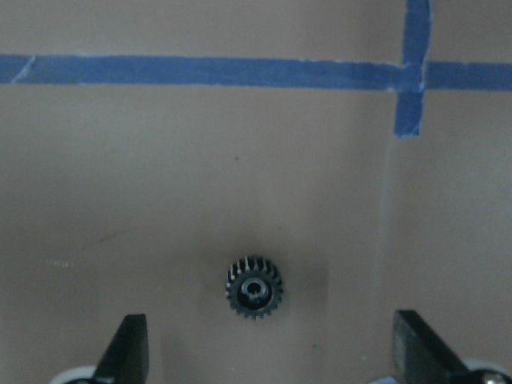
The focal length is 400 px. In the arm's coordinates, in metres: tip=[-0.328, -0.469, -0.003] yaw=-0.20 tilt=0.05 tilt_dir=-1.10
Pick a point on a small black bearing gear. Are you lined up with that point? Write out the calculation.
Small black bearing gear: pixel (253, 287)
Where the gripper would land: (266, 316)
Offset right in the picture ≈ -0.006 m
Offset up in the picture ≈ 0.014 m
Picture right, in the arm's axes = (cos(yaw), sin(yaw)) = (cos(-0.20), sin(-0.20)) = (0.980, -0.199)
Picture up, in the arm's axes = (-sin(yaw), cos(yaw)) = (0.199, 0.980)
Move = offset right * picture right + offset up * picture up = -0.006 * (0.980, -0.199) + 0.014 * (0.199, 0.980) = (-0.003, 0.015) m
Target = tip + move = (-0.328, -0.469) + (-0.003, 0.015) = (-0.331, -0.454) m
Length of the move = sqrt((-0.003)^2 + 0.015^2) = 0.015 m
Lined up (within 0.02 m)? 0.015 < 0.02, so yes
